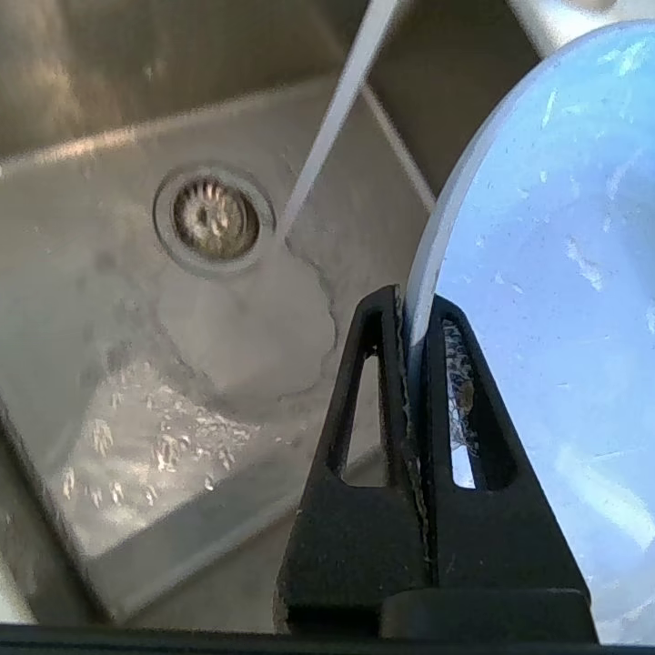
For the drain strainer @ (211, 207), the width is 10.9 cm.
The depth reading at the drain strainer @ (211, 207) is 54.5 cm.
